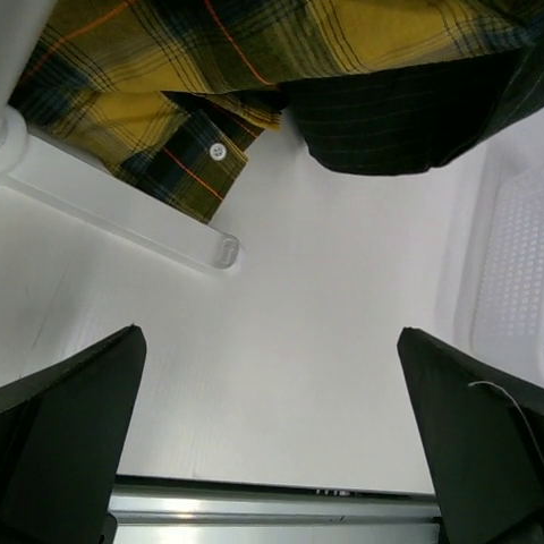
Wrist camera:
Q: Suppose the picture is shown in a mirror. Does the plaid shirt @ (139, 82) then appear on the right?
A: yes
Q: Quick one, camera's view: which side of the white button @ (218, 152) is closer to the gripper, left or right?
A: right
